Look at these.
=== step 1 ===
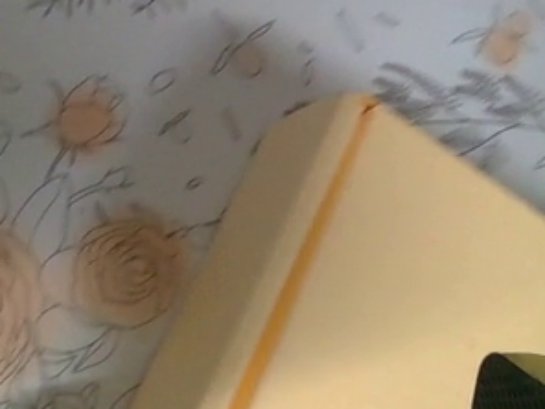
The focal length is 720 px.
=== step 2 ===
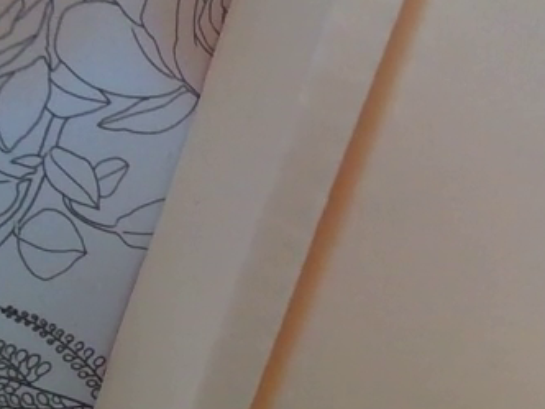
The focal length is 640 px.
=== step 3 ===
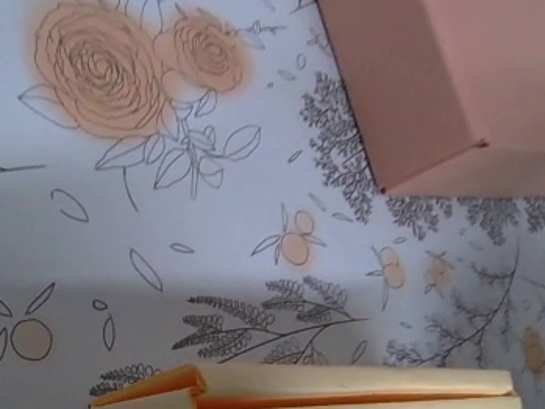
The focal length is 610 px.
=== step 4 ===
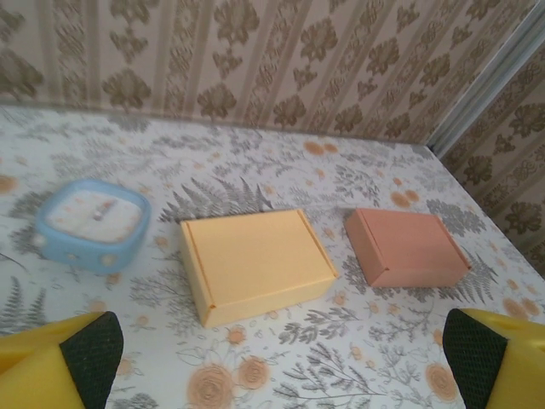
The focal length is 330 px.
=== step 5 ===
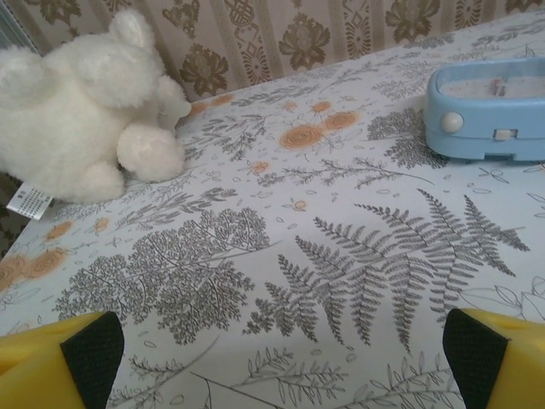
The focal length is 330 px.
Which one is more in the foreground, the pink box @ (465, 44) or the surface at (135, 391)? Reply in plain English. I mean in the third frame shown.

The surface at (135, 391), I think.

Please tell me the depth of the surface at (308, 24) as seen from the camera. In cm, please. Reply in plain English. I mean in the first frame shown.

20.3 cm from the camera.

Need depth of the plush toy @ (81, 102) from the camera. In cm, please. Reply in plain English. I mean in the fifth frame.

That's 27.1 cm.

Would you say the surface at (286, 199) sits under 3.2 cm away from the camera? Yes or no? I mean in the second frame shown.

No.

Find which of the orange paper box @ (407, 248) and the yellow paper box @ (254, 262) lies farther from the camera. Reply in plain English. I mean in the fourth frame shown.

The orange paper box, by depth.

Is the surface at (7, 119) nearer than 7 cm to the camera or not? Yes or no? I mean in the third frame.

No.

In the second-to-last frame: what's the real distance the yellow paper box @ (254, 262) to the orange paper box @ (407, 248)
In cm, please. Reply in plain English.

Roughly 22.3 cm in a straight line.

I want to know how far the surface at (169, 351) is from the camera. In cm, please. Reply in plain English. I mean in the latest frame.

The surface at (169, 351) sits about 18.1 cm away.

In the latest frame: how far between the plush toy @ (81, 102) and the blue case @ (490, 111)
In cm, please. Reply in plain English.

Approximately 29.8 cm.

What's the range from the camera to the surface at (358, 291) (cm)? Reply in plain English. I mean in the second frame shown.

I'd estimate 6.9 cm.

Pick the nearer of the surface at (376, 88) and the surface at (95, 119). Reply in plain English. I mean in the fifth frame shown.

The surface at (95, 119) is closer to the camera.

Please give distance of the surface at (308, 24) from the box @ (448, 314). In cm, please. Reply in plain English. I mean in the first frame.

roughly 8.7 cm

